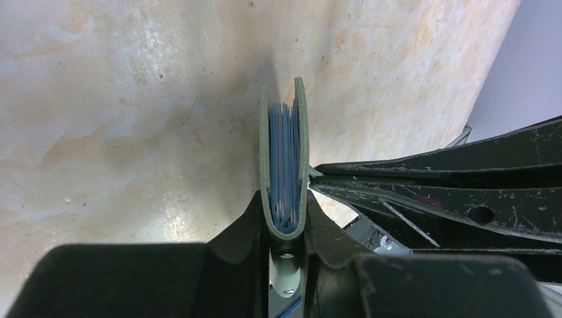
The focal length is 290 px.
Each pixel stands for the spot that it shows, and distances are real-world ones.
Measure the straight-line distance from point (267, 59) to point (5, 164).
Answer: about 11.1 cm
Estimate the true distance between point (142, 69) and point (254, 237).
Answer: about 7.5 cm
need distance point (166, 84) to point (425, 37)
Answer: about 25.6 cm
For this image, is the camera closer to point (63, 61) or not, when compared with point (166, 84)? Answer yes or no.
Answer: yes
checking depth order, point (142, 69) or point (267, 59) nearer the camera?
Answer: point (142, 69)
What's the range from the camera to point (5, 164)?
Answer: about 8.9 cm
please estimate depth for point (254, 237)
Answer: about 8.4 cm
